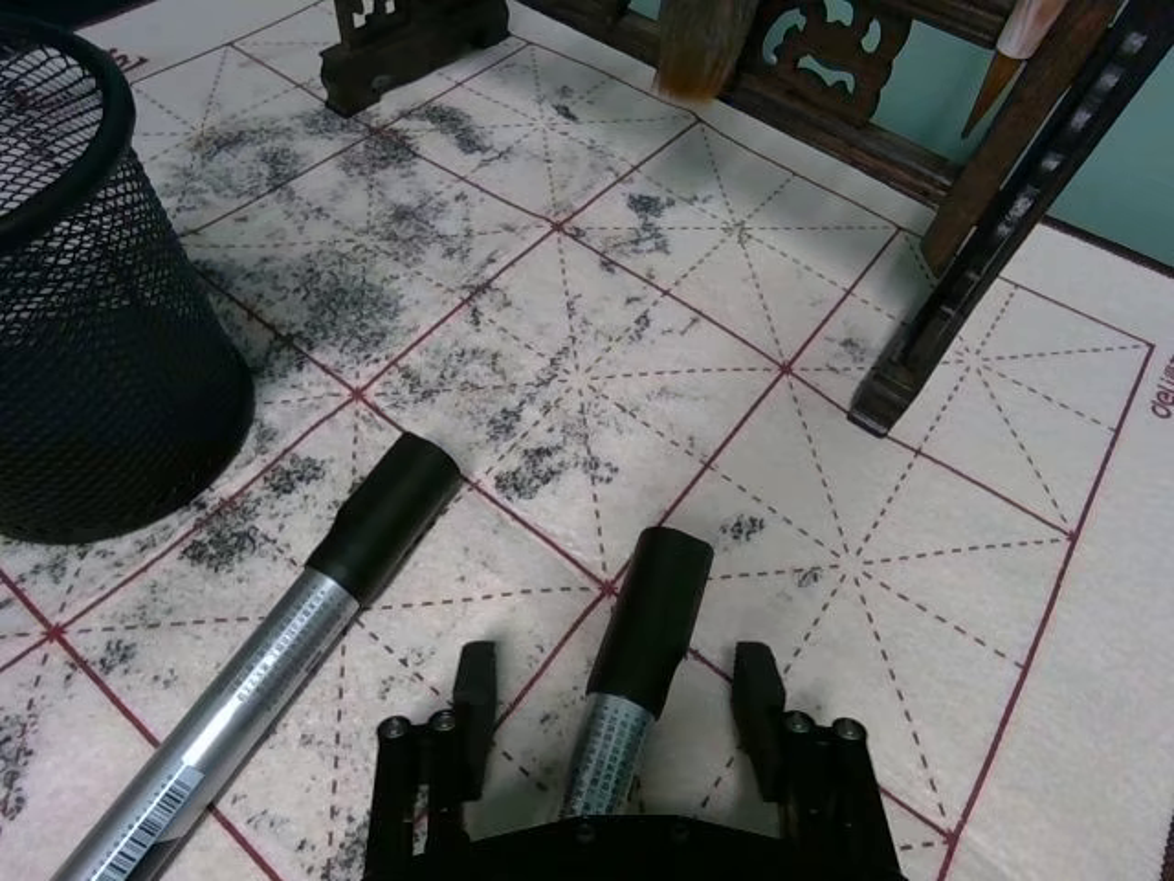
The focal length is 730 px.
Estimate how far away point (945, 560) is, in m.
0.206
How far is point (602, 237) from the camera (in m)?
0.271
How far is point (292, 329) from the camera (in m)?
0.239
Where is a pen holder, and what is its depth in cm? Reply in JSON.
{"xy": [94, 296], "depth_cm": 15.0}
